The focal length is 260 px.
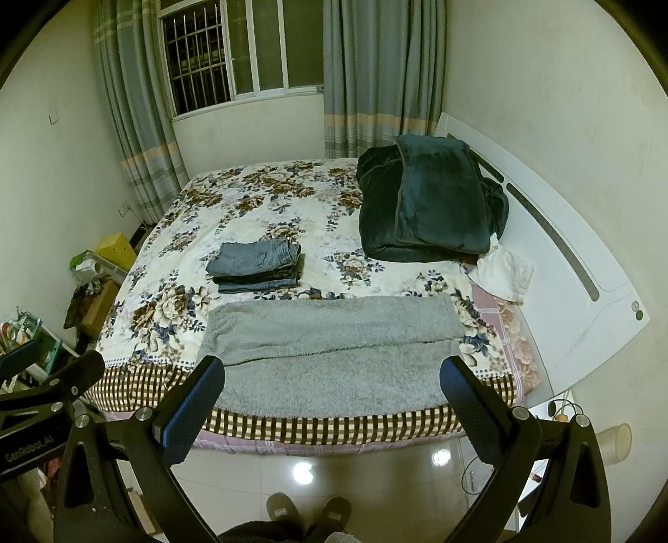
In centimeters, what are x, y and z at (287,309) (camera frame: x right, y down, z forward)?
(-16.0, 9.4, 88.5)

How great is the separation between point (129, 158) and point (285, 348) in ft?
7.259

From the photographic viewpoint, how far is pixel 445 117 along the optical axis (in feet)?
4.684

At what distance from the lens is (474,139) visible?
115.3 centimetres

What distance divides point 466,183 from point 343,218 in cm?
60.6

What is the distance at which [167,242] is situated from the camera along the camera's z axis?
1.163 m

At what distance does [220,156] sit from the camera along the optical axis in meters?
1.840

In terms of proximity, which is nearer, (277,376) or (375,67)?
(277,376)

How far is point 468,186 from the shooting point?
3.034 feet

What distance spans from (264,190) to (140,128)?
1.365 m

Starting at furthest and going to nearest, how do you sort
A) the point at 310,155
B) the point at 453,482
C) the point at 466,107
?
the point at 310,155
the point at 466,107
the point at 453,482

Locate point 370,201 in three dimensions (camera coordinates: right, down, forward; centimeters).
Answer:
(16.5, -35.9, 108.8)

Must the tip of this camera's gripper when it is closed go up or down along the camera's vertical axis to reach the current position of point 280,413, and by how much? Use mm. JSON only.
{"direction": "down", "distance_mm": 327}

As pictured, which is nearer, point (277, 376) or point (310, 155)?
point (277, 376)

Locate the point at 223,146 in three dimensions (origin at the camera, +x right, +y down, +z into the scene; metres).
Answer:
(-0.919, -1.134, 1.781)

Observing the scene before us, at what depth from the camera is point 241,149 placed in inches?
71.70

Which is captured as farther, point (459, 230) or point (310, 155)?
point (310, 155)

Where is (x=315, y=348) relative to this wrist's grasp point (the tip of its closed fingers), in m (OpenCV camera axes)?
(-0.056, 0.164, 0.639)

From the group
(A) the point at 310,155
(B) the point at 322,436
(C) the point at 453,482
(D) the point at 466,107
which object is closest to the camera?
(B) the point at 322,436

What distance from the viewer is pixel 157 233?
124.5cm

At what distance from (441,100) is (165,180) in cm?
235.8

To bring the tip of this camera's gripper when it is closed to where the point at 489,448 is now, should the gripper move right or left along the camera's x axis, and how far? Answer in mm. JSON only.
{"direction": "right", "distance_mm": 60}

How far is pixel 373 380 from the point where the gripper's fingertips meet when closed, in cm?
63.2

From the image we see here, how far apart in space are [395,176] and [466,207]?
1.139ft

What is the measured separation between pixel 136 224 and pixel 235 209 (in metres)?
1.538

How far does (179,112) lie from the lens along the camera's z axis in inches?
63.32

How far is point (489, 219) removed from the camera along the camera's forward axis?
0.938m
